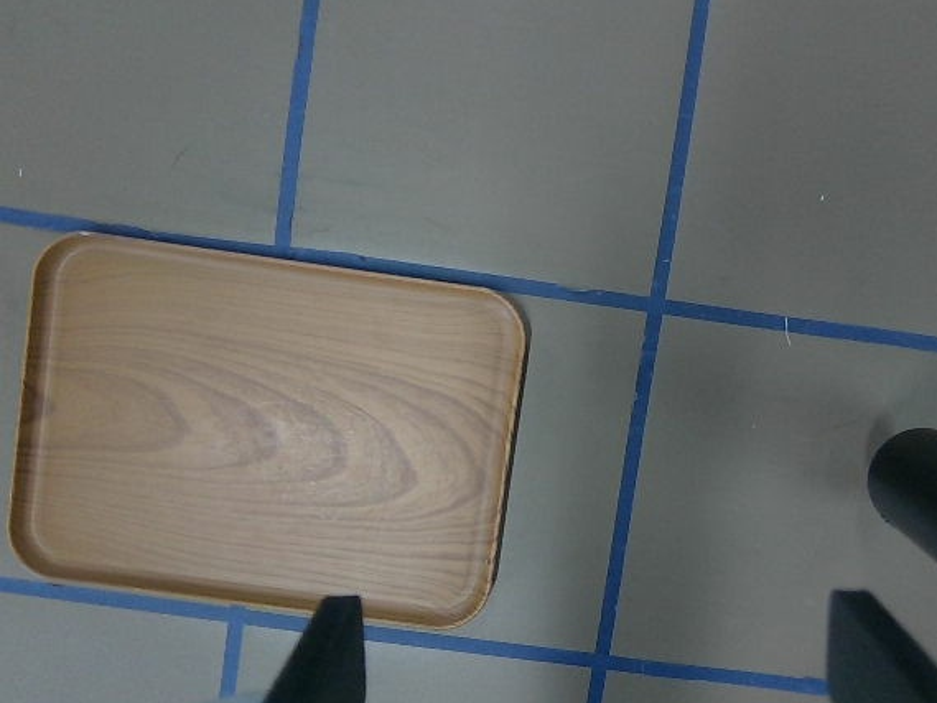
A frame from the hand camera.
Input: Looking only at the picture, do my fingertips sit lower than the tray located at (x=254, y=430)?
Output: yes
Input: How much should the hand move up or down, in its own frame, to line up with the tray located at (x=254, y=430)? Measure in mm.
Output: down 37 mm
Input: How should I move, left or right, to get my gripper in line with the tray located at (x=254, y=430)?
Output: left
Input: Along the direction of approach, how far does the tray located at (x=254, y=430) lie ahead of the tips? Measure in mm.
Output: about 331 mm
